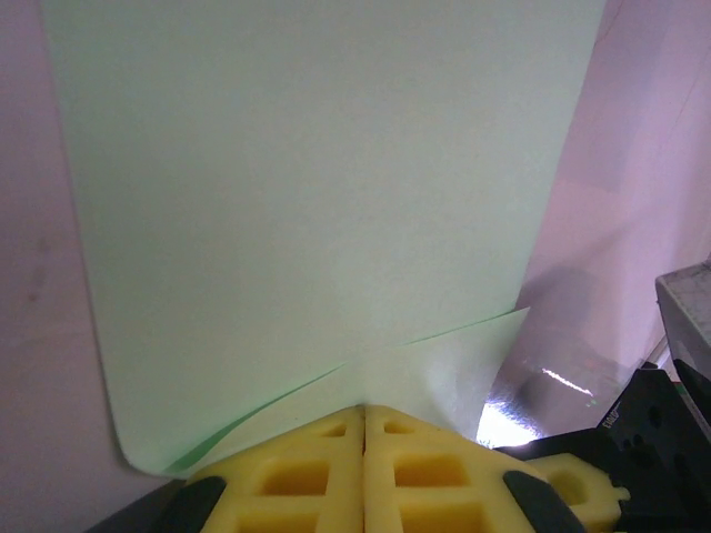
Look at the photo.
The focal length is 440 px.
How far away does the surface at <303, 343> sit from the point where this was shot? 7.4cm
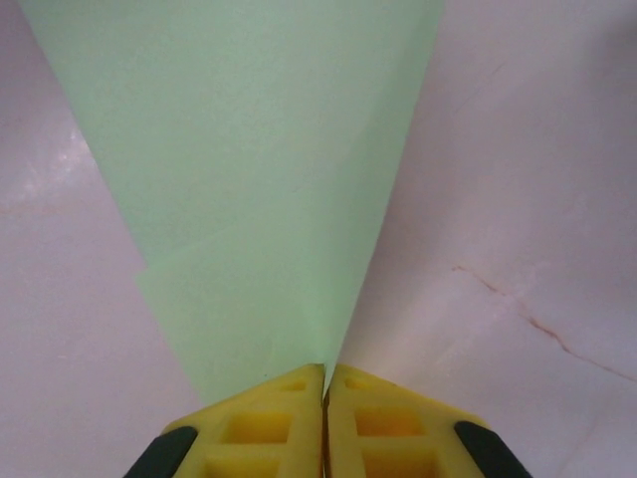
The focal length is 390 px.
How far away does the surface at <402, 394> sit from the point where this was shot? 7.4cm
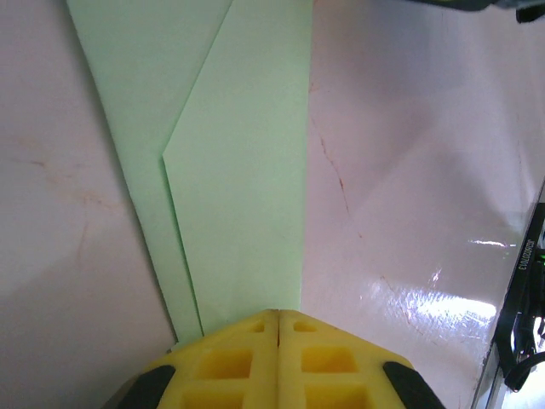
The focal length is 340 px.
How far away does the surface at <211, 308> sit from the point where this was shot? 8.4cm
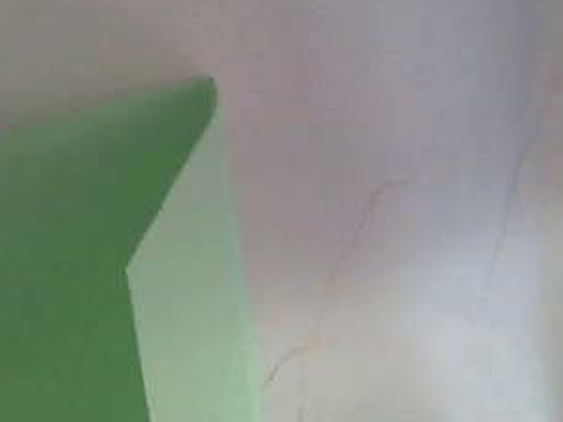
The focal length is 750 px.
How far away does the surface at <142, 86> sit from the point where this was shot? 13.6cm
